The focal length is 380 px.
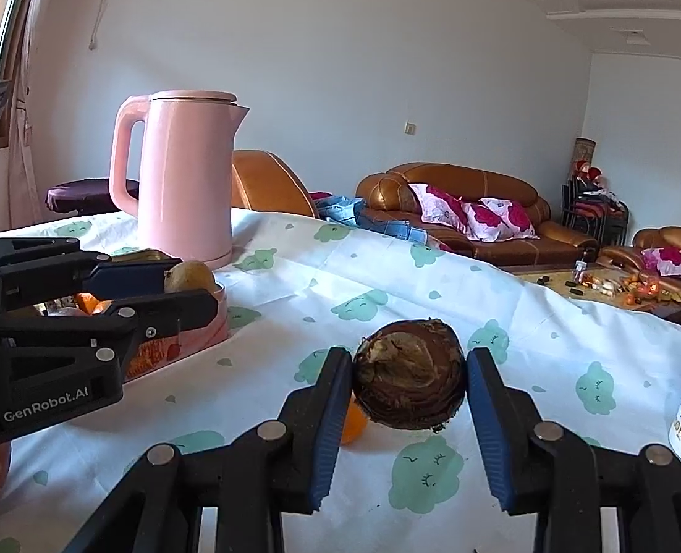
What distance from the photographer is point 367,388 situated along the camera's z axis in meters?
0.11

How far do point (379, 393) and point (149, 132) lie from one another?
46.3cm

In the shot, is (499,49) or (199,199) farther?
(499,49)

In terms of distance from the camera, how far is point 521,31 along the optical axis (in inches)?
114.33

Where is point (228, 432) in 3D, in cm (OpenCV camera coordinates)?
(-7.5, 10.0, 22.4)

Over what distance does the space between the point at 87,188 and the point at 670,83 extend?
526.7cm

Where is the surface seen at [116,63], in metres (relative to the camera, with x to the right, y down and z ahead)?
(-1.515, -1.303, 1.848)

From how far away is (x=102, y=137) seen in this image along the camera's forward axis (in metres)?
1.99

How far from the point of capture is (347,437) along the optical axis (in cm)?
22.1

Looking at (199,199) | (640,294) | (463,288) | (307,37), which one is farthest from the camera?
(307,37)

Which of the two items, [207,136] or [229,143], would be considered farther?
[229,143]

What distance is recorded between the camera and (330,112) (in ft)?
8.48

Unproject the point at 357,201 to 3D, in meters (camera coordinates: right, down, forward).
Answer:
(0.067, -0.310, 1.559)

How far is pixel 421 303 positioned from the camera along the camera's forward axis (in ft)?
1.35

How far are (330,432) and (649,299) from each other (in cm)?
209.9

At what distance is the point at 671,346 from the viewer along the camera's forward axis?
0.902 ft

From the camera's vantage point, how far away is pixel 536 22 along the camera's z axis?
2925 mm

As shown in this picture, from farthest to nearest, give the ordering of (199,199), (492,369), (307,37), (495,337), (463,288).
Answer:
1. (307,37)
2. (199,199)
3. (463,288)
4. (495,337)
5. (492,369)

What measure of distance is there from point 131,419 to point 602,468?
0.845 ft

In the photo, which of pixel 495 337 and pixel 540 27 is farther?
pixel 540 27

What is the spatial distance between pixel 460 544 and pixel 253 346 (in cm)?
23.0

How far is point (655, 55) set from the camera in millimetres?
2608

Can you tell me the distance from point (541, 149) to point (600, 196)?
83.8 cm
